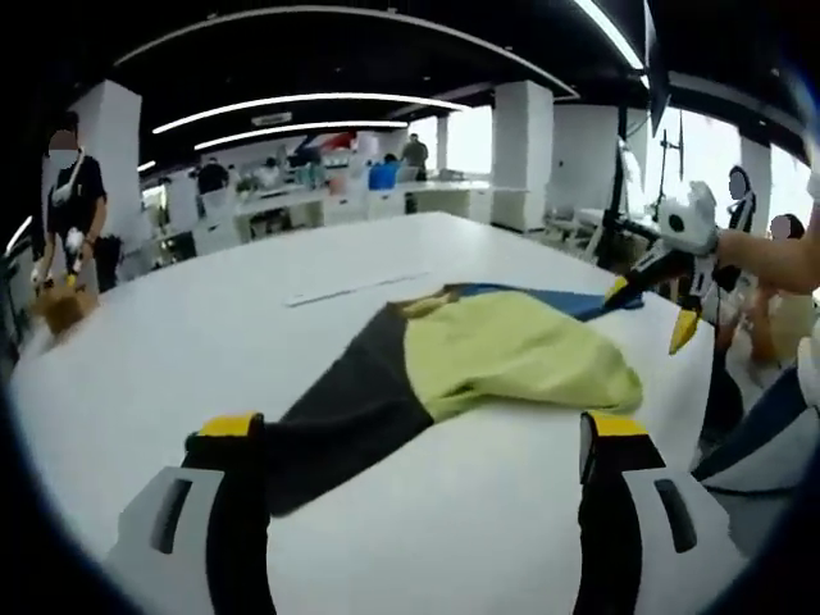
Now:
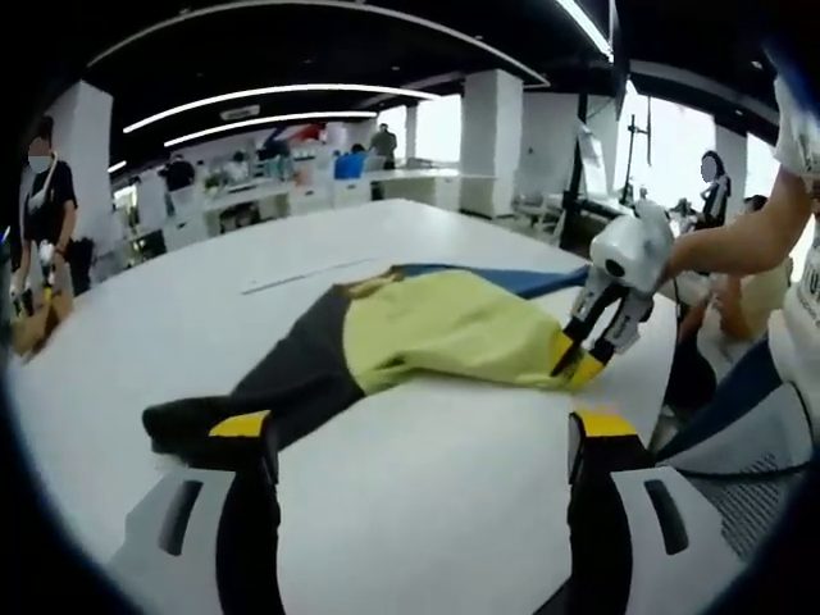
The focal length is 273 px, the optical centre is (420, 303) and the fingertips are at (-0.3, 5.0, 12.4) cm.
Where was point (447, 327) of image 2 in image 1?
[511, 352]
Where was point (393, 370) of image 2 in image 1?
[462, 397]
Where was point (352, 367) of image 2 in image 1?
[419, 392]
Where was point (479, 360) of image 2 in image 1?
[546, 385]
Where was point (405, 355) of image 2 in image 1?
[474, 381]
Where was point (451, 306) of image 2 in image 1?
[514, 330]
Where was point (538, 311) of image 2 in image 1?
[596, 335]
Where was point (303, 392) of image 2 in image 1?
[368, 418]
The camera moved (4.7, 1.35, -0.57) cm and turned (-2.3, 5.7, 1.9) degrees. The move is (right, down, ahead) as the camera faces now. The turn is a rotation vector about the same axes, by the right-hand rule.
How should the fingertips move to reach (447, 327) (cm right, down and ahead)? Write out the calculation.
Match in image 1: (511, 352)
Lens distortion: too large to triangulate
Depth by eye ~ 33.1 cm
Right of the camera = (x - centre x) * depth / focal length = (447 - 420) * 33.1 / 273 = 3.3 cm
Down from the camera = (y - centre y) * depth / focal length = (327 - 303) * 33.1 / 273 = 2.9 cm
From the fingertips = (right, down, depth) - fingertips = (3.3, 2.9, 33.1) - (-0.3, 5.0, 12.4) = (3.6, -2.1, 20.7) cm
Is that point where the fingertips would close? no
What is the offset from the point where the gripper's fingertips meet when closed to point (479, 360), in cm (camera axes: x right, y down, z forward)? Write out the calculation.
Match in image 1: (546, 385)
Lens distortion: too large to triangulate
Depth by eye ~ 27.6 cm
Right of the camera ~ 6.2 cm
Down from the camera ~ 6.0 cm
From the fingertips = (right, down, depth) - fingertips = (6.2, 6.0, 27.6) - (-0.3, 5.0, 12.4) = (6.5, 1.0, 15.2) cm
Is that point where the fingertips would close? no
